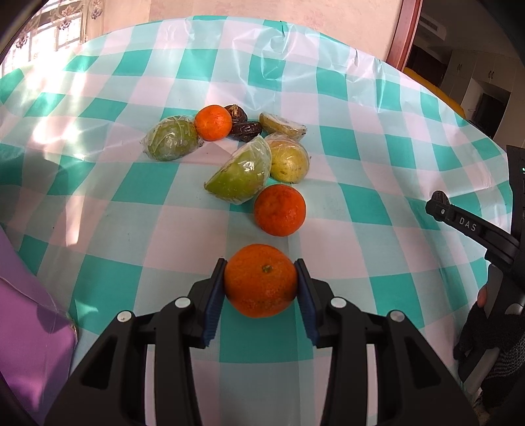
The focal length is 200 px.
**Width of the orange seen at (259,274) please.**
3.8 centimeters.

